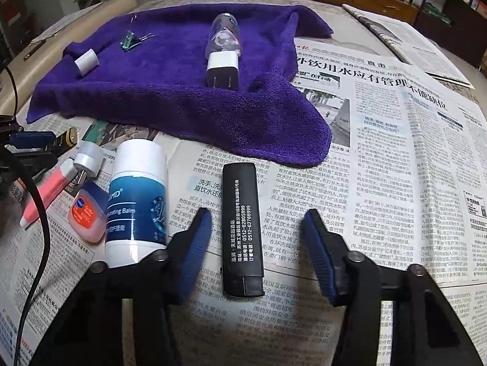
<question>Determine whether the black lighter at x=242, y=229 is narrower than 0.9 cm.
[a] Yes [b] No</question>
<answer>[b] No</answer>
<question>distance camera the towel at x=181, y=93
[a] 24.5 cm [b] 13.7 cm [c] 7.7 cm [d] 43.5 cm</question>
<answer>[b] 13.7 cm</answer>
